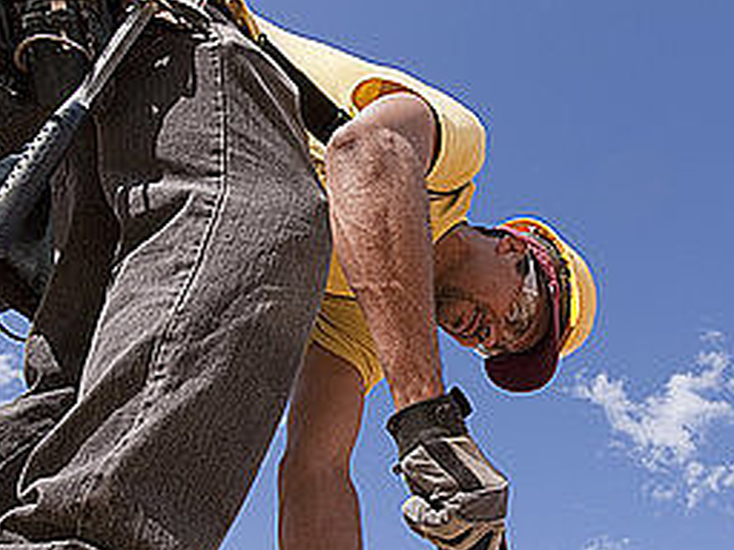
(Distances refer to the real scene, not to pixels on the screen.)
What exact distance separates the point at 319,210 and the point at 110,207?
1.27 feet

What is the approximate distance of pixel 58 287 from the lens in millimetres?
1755

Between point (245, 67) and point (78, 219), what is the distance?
36 cm

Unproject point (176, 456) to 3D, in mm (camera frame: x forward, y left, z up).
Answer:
(1293, 218, -212)

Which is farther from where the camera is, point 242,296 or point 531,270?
point 531,270

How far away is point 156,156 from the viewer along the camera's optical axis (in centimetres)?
160

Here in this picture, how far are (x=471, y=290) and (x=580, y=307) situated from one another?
0.41 metres

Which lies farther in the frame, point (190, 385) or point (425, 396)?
point (425, 396)

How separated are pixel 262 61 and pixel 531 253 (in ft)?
3.25

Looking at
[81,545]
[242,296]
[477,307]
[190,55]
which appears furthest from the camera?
[477,307]

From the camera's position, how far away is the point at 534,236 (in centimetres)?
266

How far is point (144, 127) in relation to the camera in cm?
164

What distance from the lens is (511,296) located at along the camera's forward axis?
240 cm

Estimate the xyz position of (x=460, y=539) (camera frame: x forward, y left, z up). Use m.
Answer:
(1.58, -0.14, -0.39)

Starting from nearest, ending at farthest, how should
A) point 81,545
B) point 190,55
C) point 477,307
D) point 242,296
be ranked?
point 81,545, point 242,296, point 190,55, point 477,307

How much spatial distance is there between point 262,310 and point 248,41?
51 cm

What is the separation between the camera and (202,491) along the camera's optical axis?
1.31m

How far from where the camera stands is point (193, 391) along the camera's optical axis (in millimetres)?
1328

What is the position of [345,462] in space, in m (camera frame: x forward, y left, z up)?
(2.50, 0.04, -0.43)

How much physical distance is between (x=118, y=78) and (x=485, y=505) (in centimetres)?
84

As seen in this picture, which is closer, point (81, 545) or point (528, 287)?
point (81, 545)

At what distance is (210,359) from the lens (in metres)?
1.36

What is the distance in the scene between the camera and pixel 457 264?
91.6 inches
